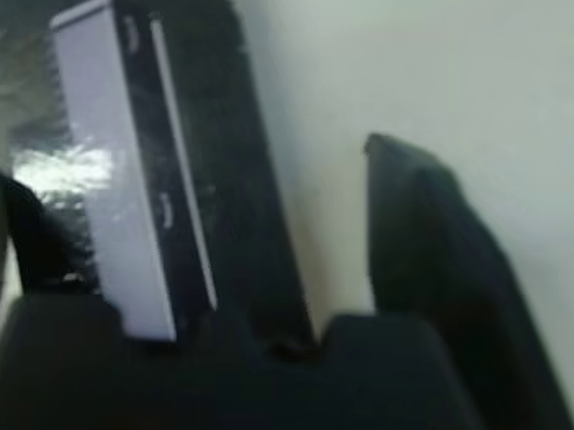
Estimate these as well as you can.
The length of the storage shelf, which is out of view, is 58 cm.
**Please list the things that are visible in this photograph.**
The photograph shows black gripper parts, a dark glossy object with a pale grey-blue strip, and a plain whitish surface.

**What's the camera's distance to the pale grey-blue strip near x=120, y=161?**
78 mm.

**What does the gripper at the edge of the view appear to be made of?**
It appears to be made of a matte black material, possibly plastic or rubber.

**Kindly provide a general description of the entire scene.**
The image is a blurry close view in which dark gripper parts occupy the lower edge and extend upward on the right. A dark, shiny object bearing pale stripes lies on the left, where a bright reflection is visible. The remainder of the background is a plain, whitish surface.

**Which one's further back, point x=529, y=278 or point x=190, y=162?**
Point x=529, y=278.

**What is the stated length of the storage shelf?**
The stated length of the storage shelf is 58 cm.

